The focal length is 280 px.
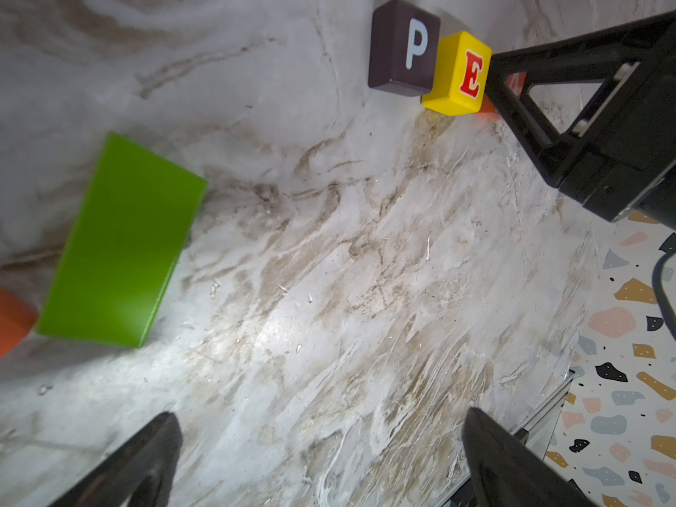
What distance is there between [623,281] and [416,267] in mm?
529

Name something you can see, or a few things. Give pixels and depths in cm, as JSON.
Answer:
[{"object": "green bar", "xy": [125, 245], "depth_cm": 8.4}]

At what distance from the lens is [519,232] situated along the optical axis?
28.2 centimetres

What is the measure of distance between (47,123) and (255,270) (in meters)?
0.081

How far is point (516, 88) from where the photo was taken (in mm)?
182

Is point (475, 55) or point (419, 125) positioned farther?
point (419, 125)

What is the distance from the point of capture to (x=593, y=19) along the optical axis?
258mm

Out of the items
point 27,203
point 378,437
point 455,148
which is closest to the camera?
point 27,203

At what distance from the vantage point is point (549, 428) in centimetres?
59.3

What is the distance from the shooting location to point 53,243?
85mm

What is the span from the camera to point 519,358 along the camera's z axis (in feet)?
1.237

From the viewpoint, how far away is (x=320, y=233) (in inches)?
5.73

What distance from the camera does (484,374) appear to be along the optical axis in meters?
0.323

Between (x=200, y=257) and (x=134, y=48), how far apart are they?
0.221 feet

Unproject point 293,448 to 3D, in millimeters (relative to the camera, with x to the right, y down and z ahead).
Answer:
(-28, 114, 173)

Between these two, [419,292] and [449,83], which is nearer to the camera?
[449,83]

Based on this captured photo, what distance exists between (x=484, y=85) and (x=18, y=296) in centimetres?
21.4

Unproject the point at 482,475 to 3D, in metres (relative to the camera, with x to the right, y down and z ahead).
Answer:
(0.042, 0.060, 0.083)
